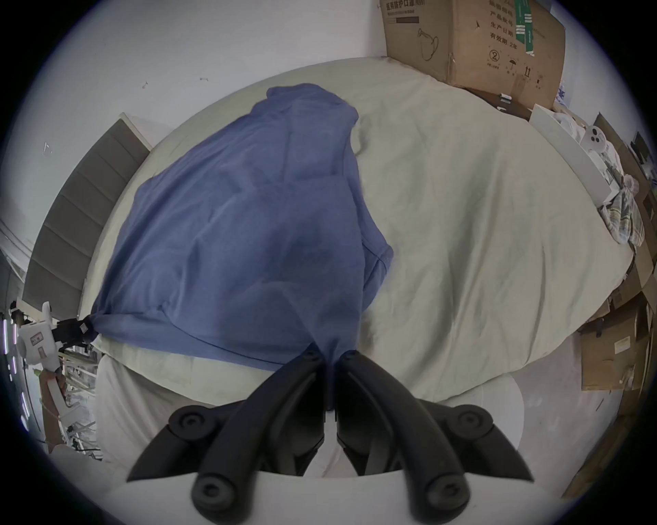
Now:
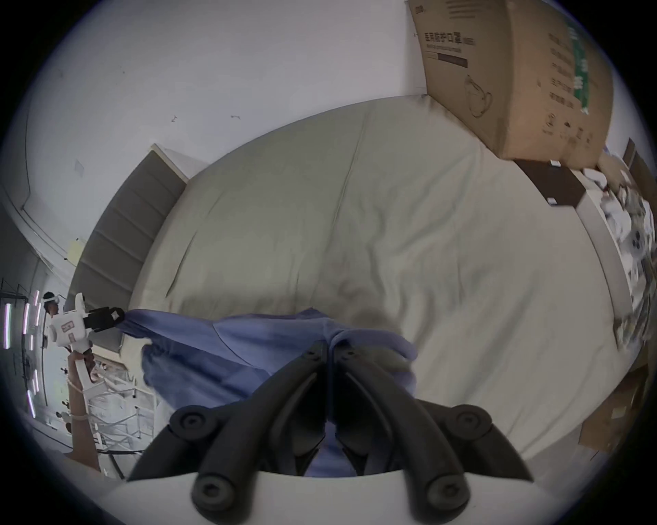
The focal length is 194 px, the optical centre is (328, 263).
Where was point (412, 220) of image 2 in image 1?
[366, 105]
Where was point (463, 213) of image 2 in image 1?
[414, 102]
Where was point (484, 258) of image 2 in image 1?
[439, 122]
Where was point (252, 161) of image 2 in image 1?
[216, 110]
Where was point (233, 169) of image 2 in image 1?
[198, 120]
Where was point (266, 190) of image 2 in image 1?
[228, 119]
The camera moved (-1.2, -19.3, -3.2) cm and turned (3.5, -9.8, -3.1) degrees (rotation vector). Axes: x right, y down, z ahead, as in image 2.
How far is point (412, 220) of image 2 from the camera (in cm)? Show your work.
In image 1: (366, 105)
Lens distortion: too large to triangulate
Depth by eye ≈ 30.4 cm
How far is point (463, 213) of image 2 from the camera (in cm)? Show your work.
In image 1: (414, 102)
Lens distortion: too large to triangulate
Depth by eye ≈ 27.7 cm
